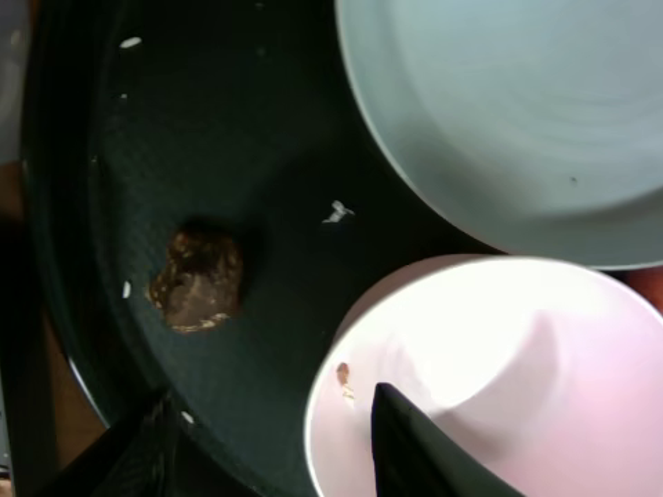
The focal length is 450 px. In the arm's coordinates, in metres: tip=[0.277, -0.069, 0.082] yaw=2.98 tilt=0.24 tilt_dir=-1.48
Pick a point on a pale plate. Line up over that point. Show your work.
Pale plate: at (539, 124)
Spot straight below the gripper: (287, 284)
Gap right in the picture ≈ 0.090 m
Gap up in the picture ≈ 0.063 m
Picture right, in the arm's axes = (cos(yaw), sin(yaw)) = (cos(2.98), sin(2.98)) = (-0.987, 0.161)
Picture up, in the arm's axes = (-sin(yaw), cos(yaw)) = (-0.161, -0.987)
Move = gap right × picture right + gap up × picture up = 0.090 × (-0.987, 0.161) + 0.063 × (-0.161, -0.987) = (-0.099, -0.048) m
Goal = tip + move = (0.277, -0.069) + (-0.099, -0.048) = (0.178, -0.117) m
Distance to move = √((-0.099)² + (-0.048)²) = 0.110 m
Lined up already (within 0.02 m)? 0.110 ≥ 0.02, so no
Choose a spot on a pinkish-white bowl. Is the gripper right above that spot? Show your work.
Pinkish-white bowl: at (525, 385)
Spot straight below the gripper: (287, 284)
Gap right in the picture ≈ 0.094 m
Gap up in the picture ≈ -0.036 m
Picture right, in the arm's axes = (cos(yaw), sin(yaw)) = (cos(2.98), sin(2.98)) = (-0.987, 0.161)
Picture up, in the arm's axes = (-sin(yaw), cos(yaw)) = (-0.161, -0.987)
Move = gap right × picture right + gap up × picture up = 0.094 × (-0.987, 0.161) + (-0.036) × (-0.161, -0.987) = (-0.087, 0.051) m
Goal = tip + move = (0.277, -0.069) + (-0.087, 0.051) = (0.190, -0.018) m
Distance to move = √((-0.087)² + 0.051²) = 0.101 m
Lined up (within 0.02 m)? 0.101 ≥ 0.02, so no
